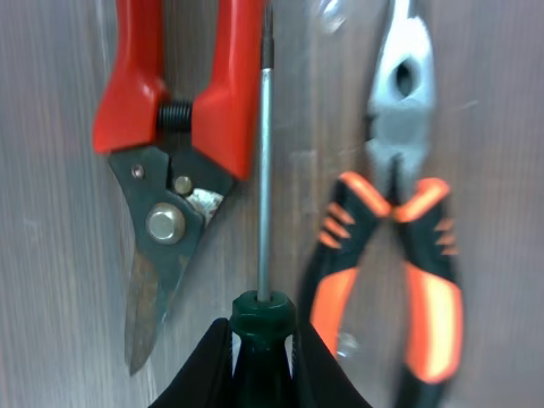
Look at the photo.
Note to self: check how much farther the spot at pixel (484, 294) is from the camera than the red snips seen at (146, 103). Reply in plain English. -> Around 1.1 in deeper.
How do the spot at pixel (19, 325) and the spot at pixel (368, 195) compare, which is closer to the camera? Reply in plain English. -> The spot at pixel (368, 195) is closer to the camera.
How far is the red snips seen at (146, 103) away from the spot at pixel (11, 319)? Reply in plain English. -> Close to 4.2 in.
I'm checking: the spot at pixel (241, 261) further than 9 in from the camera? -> No
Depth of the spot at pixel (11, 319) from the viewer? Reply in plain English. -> I'd say 5.6 in.
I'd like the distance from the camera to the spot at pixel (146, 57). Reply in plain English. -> Its depth is about 4.2 in.
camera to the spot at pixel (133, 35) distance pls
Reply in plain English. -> It's 4.1 in away.
